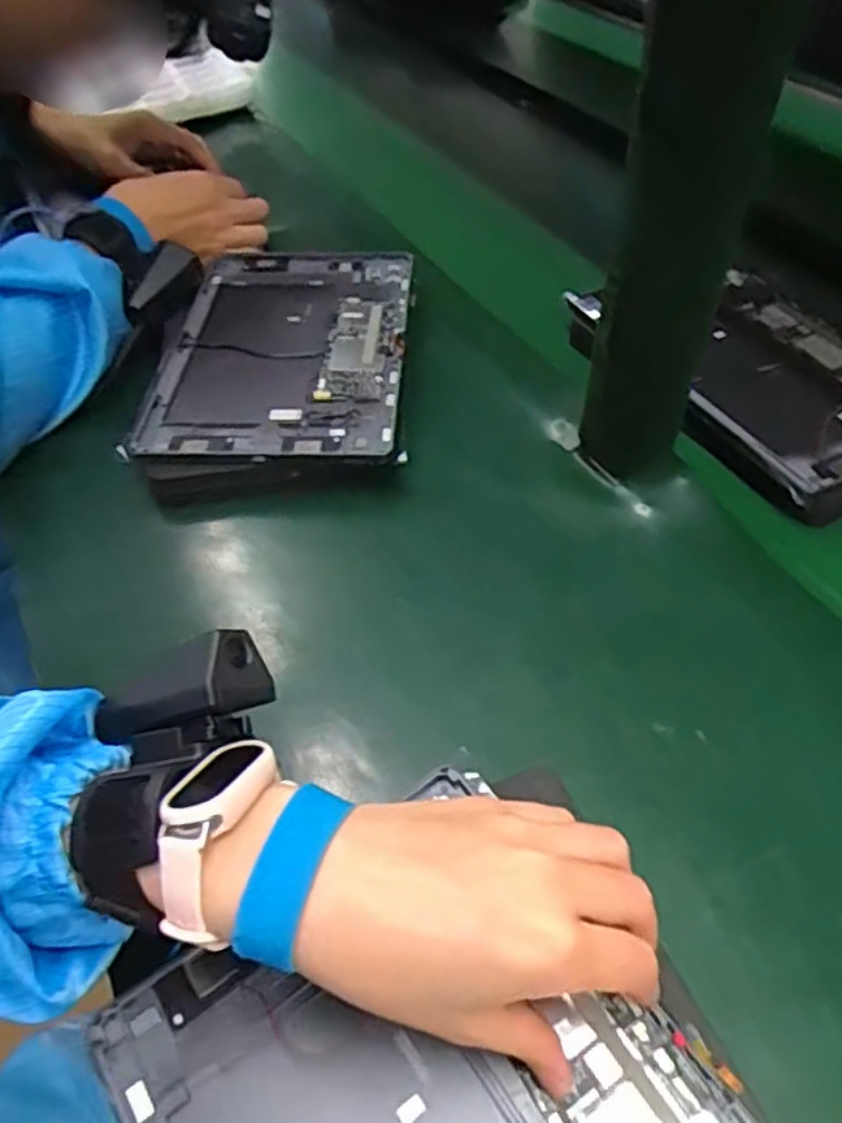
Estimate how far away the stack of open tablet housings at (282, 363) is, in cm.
56.7
